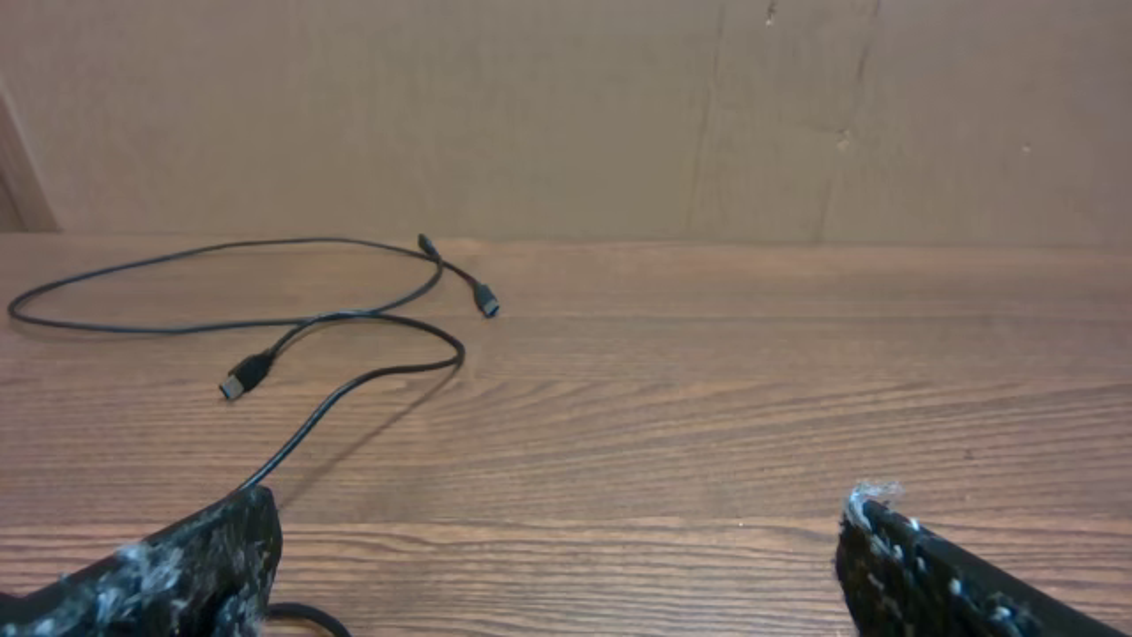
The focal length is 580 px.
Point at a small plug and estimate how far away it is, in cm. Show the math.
Location: (250, 372)
Endpoints: (222, 393), (273, 355)
Size in the image = √((273 - 222)² + (393 - 355)²) = 64 px
Physical size ≈ 4.3 cm
Depth = focal length × physical size / size in the image = 580 × 4.3 / 64 = 39.0 cm
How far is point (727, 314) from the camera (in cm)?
49.1
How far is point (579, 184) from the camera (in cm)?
59.3
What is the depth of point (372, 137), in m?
0.56
